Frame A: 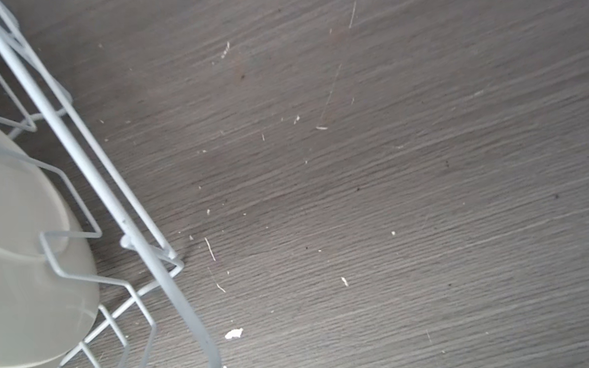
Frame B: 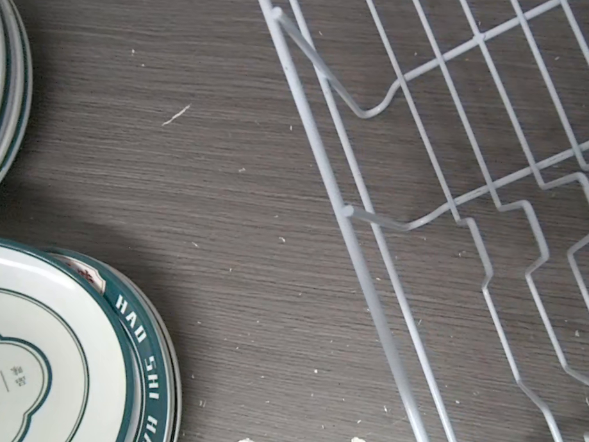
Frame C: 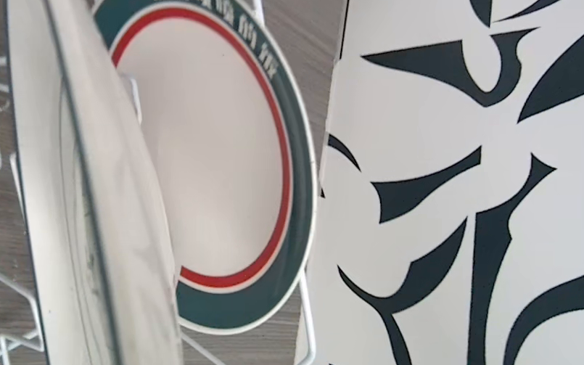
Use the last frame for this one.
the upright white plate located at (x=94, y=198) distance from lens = 69 millimetres
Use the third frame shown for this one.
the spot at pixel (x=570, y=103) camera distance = 478 millimetres
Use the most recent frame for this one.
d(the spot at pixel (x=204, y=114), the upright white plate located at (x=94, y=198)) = 161 millimetres
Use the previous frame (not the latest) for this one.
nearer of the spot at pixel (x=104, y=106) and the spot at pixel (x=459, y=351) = The spot at pixel (x=459, y=351)
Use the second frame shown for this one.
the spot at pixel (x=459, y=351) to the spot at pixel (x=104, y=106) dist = 298 millimetres
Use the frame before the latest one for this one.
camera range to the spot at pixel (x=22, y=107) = 343 millimetres
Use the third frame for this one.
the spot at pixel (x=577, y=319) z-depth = 450 millimetres
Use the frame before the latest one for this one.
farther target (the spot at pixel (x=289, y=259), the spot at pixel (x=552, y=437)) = The spot at pixel (x=289, y=259)
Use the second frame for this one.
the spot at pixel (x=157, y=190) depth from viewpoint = 334 millimetres
